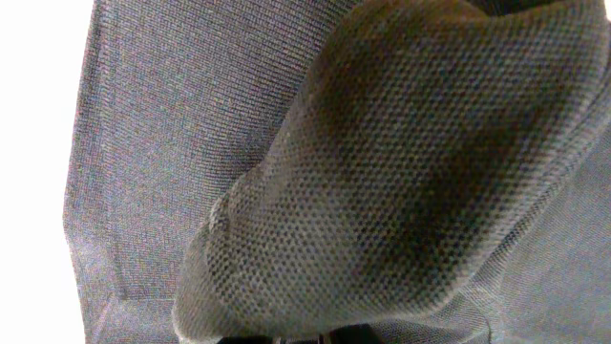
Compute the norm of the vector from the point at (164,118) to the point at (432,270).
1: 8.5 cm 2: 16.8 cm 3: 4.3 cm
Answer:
1: 8.5 cm
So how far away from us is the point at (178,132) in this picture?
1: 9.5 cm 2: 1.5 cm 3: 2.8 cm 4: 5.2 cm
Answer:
1: 9.5 cm
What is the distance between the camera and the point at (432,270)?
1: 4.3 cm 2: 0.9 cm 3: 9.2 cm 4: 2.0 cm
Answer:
1: 4.3 cm
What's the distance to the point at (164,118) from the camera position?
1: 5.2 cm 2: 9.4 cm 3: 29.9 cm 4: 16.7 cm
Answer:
2: 9.4 cm
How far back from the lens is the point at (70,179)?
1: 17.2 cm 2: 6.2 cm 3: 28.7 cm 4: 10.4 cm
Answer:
4: 10.4 cm
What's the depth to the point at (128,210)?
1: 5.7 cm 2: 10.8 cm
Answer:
2: 10.8 cm
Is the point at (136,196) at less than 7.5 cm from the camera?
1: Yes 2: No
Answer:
2: No
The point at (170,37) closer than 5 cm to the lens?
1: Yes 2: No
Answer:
2: No
